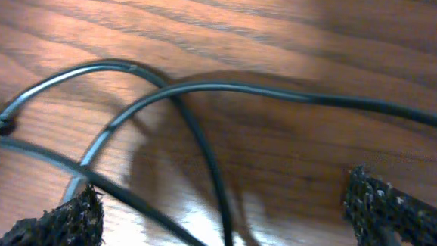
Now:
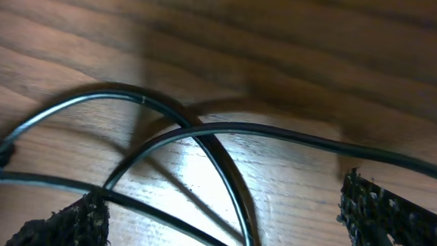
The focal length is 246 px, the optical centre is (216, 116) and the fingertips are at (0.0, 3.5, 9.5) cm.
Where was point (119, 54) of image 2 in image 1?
[119, 35]
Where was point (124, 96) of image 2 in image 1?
[115, 67]
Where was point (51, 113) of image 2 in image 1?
[52, 83]
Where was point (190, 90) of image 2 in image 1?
[177, 62]
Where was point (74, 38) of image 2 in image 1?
[85, 24]
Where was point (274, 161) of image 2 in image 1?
[256, 130]
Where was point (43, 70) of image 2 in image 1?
[57, 51]
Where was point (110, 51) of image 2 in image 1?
[113, 32]
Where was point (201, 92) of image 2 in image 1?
[186, 63]
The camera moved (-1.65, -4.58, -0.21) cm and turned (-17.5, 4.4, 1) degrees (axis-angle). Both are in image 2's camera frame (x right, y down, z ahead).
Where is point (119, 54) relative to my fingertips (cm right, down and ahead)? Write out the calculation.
Match in image 1: (119, 35)
Lens distortion: small
With the camera's turn undone = (119, 35) rotated by (17.5, -4.4, -1) degrees = (75, -64)
Parallax in y = -64 - 54 = -118 px
Pixels from centre = -64 - 116 = -180 px
Depth = (focal length * move down - pixels from centre * move ahead) / parallax = (246 * (-4.58) - (-180) * (-0.21)) / (-118) = (-1126.68 - 37.8) / (-118) = -1164.48 / (-118) = 9.9 cm
Right of the camera = (x - centre x) * depth / focal length = (119 - 216) * 9.9 / 246 = -3.9 cm
Down from the camera = (y - centre y) * depth / focal length = (54 - 116) * 9.9 / 246 = -2.5 cm
Offset = (right, down, depth) - fingertips = (-3.9, -2.5, 9.9) - (0.0, 3.5, 9.5) = (-3.9, -6.0, 0.4) cm
Would the fingertips close on that exact spot? no
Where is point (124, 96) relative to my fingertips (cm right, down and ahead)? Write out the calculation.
Match in image 1: (115, 67)
Lens distortion: small
With the camera's turn undone = (115, 67) rotated by (17.5, -4.4, -1) degrees = (76, -21)
Parallax in y = -21 - 96 = -117 px
Pixels from centre = -21 - 116 = -137 px
Depth = (focal length * move down - pixels from centre * move ahead) / parallax = (246 * (-4.58) - (-137) * (-0.21)) / (-117) = (-1126.68 - 28.77) / (-117) = -1155.45 / (-117) = 9.9 cm
Right of the camera = (x - centre x) * depth / focal length = (124 - 216) * 9.9 / 246 = -3.7 cm
Down from the camera = (y - centre y) * depth / focal length = (96 - 116) * 9.9 / 246 = -0.8 cm
Offset = (right, down, depth) - fingertips = (-3.7, -0.8, 9.9) - (0.0, 3.5, 9.5) = (-3.7, -4.3, 0.4) cm
Would the fingertips close on that exact spot? no
